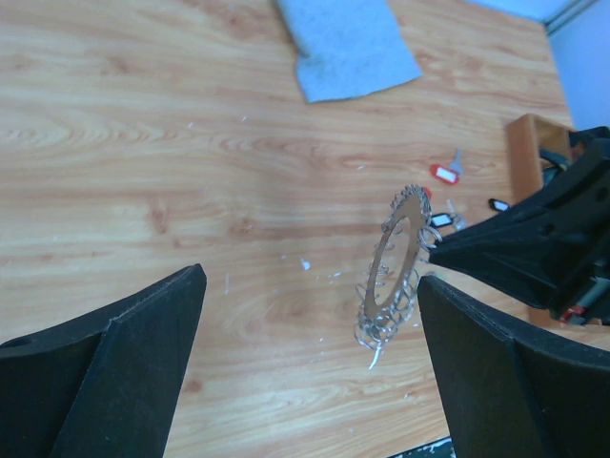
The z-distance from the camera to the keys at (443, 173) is 55 centimeters.
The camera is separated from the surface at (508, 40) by 72 centimeters.
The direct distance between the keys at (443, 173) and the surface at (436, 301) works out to 47 centimeters.
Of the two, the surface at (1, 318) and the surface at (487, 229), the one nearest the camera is the surface at (487, 229).
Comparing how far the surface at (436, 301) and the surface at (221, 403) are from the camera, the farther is the surface at (221, 403).
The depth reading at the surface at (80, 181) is 36 centimeters.
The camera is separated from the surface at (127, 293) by 36 centimeters.
